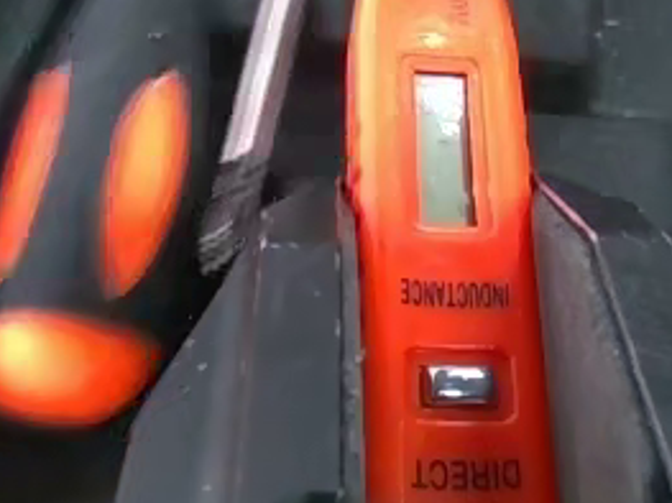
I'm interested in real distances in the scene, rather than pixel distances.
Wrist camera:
Query: Measure the straight-line distance from the spot at (433, 312) to the spot at (586, 371).
Result: 17 mm
Query: Depth reading at the spot at (535, 248)?
Result: 90 mm
Query: The spot at (586, 371) is how far from the camera?
Result: 73 mm
Query: Measure how far the spot at (507, 180) and the spot at (581, 24) are from each other.
Result: 54 mm
Query: i need the depth for the spot at (433, 312)
Result: 86 mm
